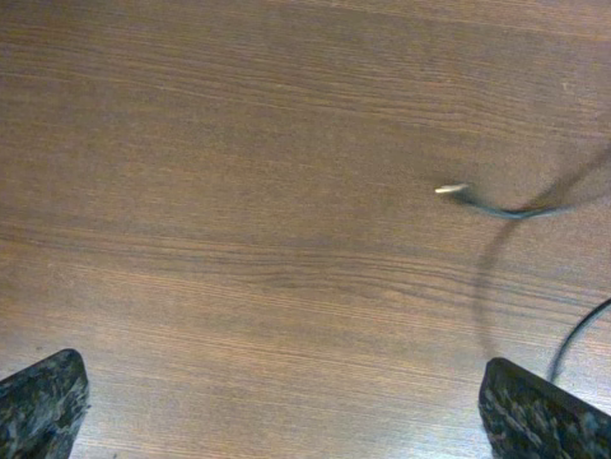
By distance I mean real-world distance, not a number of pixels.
I'm wondering how far pixel (348, 397) is from pixel (21, 149). No need to be exact.
My estimate is 397 millimeters.

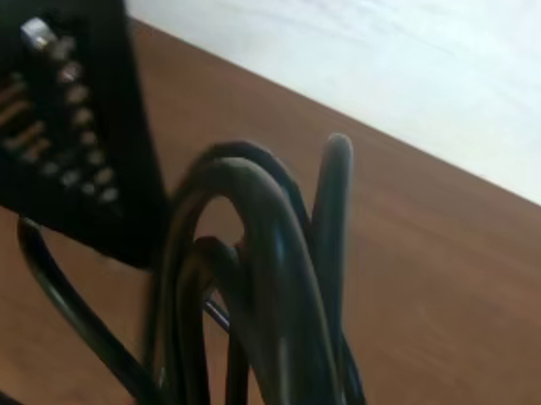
I'm wondering how far pixel (136, 295) is from pixel (510, 38). No need to be exact.
My estimate is 405 millimeters.

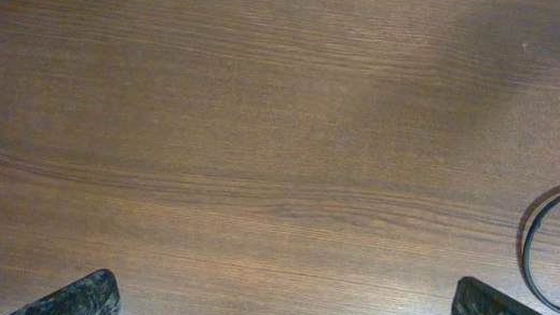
I'm wondering how far pixel (292, 201) is from pixel (52, 58). No need to be exact.
My estimate is 327 millimeters.

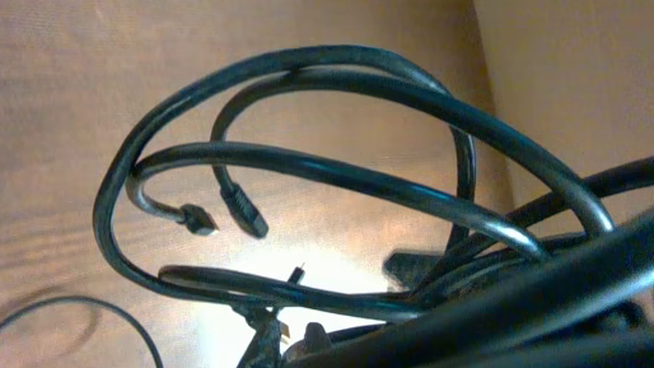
I'm wondering how far pixel (84, 279) is from pixel (180, 349). No need to be exact.
My estimate is 119 millimeters.

